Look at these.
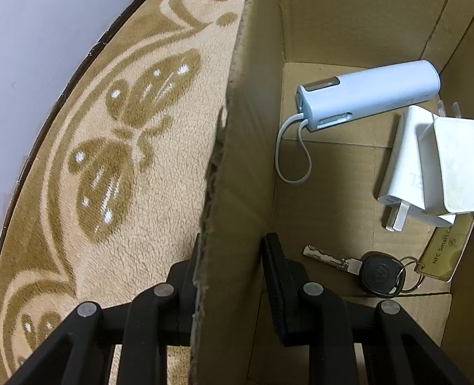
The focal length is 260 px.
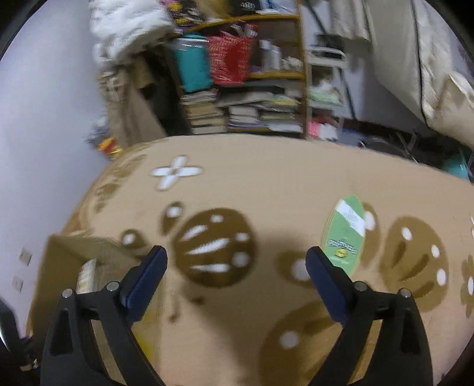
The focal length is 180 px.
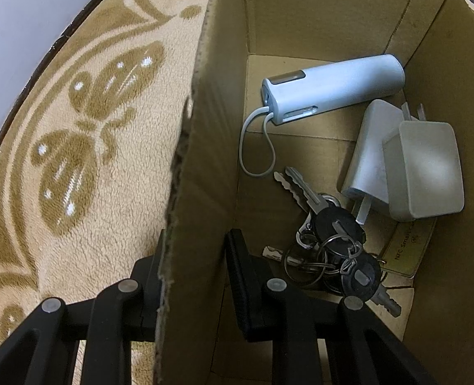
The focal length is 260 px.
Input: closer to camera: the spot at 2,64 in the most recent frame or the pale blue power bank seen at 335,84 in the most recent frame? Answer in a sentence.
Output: Checking the spot at 2,64 in the most recent frame against the pale blue power bank seen at 335,84 in the most recent frame, the one with less depth is the pale blue power bank seen at 335,84 in the most recent frame.
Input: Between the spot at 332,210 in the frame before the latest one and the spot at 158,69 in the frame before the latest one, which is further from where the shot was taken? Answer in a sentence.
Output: Of the spot at 158,69 in the frame before the latest one and the spot at 332,210 in the frame before the latest one, the camera is farther from the spot at 158,69 in the frame before the latest one.
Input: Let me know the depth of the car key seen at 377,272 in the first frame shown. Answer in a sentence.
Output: Seen from the camera, the car key seen at 377,272 in the first frame shown lies at a depth of 13.1 cm.
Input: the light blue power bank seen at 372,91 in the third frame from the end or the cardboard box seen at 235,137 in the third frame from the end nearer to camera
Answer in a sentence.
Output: Of the light blue power bank seen at 372,91 in the third frame from the end and the cardboard box seen at 235,137 in the third frame from the end, nearest the camera position is the cardboard box.
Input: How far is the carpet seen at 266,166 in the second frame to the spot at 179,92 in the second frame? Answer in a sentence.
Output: In the real scene, the carpet seen at 266,166 in the second frame and the spot at 179,92 in the second frame are separated by 84.7 cm, point to point.
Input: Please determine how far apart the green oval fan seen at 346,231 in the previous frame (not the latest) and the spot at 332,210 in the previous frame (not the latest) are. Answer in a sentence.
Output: The direct distance between the green oval fan seen at 346,231 in the previous frame (not the latest) and the spot at 332,210 in the previous frame (not the latest) works out to 4.2 cm.
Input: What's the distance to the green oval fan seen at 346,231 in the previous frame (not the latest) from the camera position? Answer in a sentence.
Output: The camera depth at the green oval fan seen at 346,231 in the previous frame (not the latest) is 20.1 cm.
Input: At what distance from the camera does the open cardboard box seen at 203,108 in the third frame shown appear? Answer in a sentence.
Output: The range from the camera to the open cardboard box seen at 203,108 in the third frame shown is 6.3 cm.
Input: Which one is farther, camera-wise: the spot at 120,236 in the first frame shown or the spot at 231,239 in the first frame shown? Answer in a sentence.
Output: Between the spot at 120,236 in the first frame shown and the spot at 231,239 in the first frame shown, the object deeper in the scene is the spot at 120,236 in the first frame shown.
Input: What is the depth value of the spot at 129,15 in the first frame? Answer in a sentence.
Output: Along the camera's viewing axis, the spot at 129,15 in the first frame is 87.8 cm out.
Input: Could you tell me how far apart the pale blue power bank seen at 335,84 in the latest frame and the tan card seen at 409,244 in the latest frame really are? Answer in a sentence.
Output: The vector from the pale blue power bank seen at 335,84 in the latest frame to the tan card seen at 409,244 in the latest frame has a length of 11.6 cm.
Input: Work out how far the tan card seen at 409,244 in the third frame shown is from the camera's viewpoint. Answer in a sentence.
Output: The depth of the tan card seen at 409,244 in the third frame shown is 14.2 cm.
